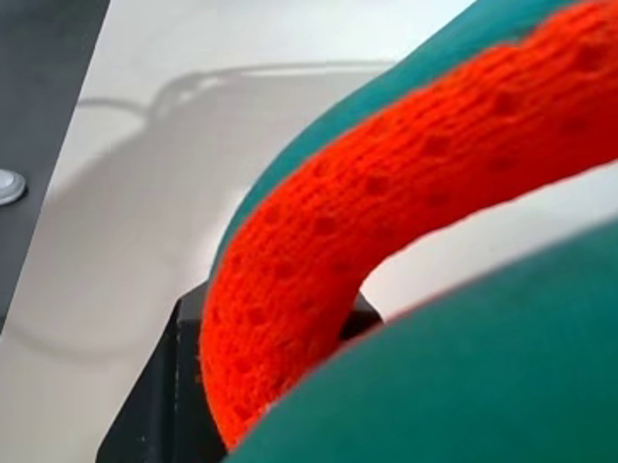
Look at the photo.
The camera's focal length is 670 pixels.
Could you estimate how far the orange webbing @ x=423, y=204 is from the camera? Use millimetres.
Depth: 58 millimetres.
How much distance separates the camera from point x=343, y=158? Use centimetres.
Roughly 5.6 centimetres from the viewpoint.
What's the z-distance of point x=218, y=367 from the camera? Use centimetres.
Estimated at 6.1 centimetres.
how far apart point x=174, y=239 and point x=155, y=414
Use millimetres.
It comes to 257 millimetres.
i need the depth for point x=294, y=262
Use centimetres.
Approximately 5.9 centimetres.
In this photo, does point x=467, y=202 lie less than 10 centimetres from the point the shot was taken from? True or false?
True.
